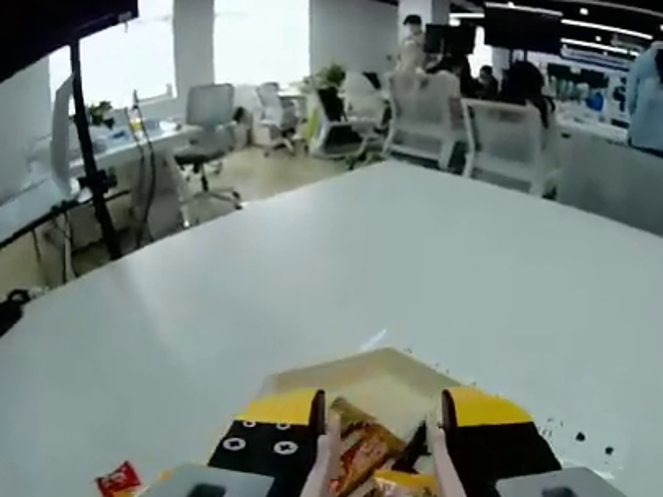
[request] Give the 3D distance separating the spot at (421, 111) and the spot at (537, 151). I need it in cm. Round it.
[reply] 83
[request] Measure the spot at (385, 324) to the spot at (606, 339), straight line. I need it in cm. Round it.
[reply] 28
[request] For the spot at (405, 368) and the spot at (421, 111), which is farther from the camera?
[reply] spot at (421, 111)
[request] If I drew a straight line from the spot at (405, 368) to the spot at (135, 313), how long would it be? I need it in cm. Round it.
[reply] 36
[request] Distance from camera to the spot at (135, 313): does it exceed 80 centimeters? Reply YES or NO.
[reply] NO.
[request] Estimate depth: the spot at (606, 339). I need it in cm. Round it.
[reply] 31
